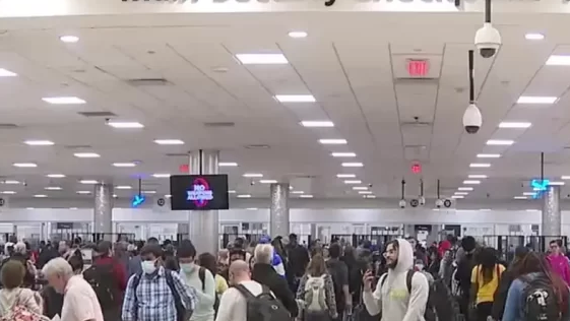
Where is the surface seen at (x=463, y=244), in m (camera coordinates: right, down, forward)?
(2.66, 1.24, 13.59)

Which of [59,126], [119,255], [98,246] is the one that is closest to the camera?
[98,246]

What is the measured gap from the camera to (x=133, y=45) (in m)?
11.3

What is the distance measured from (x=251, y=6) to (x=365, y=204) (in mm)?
36021

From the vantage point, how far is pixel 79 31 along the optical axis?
10.6 metres

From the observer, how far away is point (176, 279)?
339 inches

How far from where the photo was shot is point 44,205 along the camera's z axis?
4896 centimetres

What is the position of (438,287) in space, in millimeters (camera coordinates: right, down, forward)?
(1836, 1525, 10924)

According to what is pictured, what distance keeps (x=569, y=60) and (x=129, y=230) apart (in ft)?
119

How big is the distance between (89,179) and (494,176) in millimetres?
14343

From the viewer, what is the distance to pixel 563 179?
31743 mm

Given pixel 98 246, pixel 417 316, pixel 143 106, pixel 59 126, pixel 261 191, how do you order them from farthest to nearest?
pixel 261 191 → pixel 59 126 → pixel 143 106 → pixel 98 246 → pixel 417 316

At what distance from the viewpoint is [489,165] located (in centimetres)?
2676

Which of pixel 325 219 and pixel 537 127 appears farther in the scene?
pixel 325 219

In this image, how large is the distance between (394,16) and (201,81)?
204 inches

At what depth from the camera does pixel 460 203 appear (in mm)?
46641

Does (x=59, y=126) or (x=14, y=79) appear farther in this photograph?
(x=59, y=126)

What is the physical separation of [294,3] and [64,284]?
3.47 meters

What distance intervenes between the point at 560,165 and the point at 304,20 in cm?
1872

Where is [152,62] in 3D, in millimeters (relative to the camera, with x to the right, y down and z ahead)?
(-1701, -1263, 12458)

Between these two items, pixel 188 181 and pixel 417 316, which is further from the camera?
pixel 188 181

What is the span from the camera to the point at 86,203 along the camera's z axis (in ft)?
157

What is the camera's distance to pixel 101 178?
33584 millimetres
